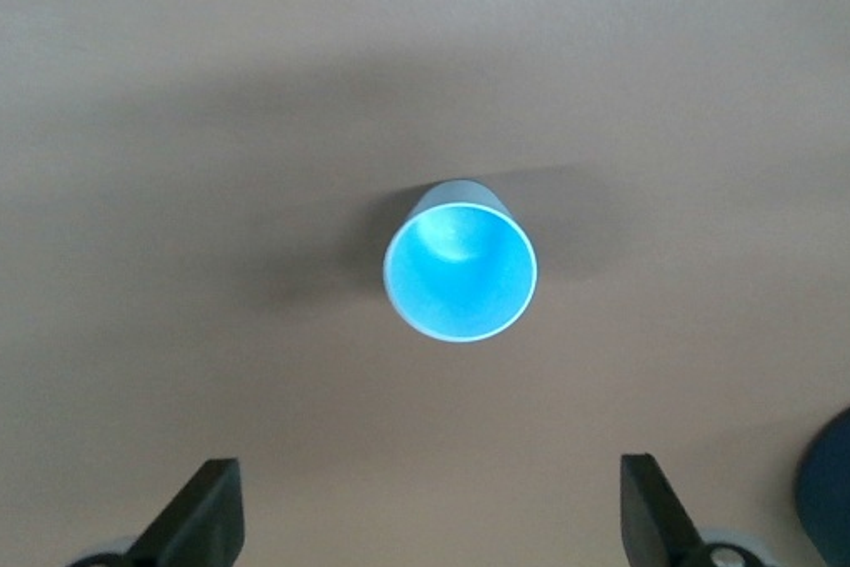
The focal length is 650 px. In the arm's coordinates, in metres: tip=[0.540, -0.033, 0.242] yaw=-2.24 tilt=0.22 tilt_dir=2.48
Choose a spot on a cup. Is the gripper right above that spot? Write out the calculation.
Cup: pixel (459, 264)
Going straight down, the gripper lands at: (452, 196)
Gap right in the image ≈ 0.004 m
Gap up in the image ≈ -0.043 m
Image right, in the arm's axes = (cos(yaw), sin(yaw)) = (cos(-2.24), sin(-2.24)) = (-0.620, -0.784)
Image up, in the arm's axes = (-sin(yaw), cos(yaw)) = (0.784, -0.620)
Move = gap right × image right + gap up × image up = 0.004 × (-0.620, -0.784) + (-0.043) × (0.784, -0.620) = (-0.036, 0.024) m
Target = tip + move = (0.540, -0.033) + (-0.036, 0.024) = (0.504, -0.009) m
Length of the move = √((-0.036)² + 0.024²) = 0.043 m
Lined up (within 0.02 m)? 0.043 ≥ 0.02, so no
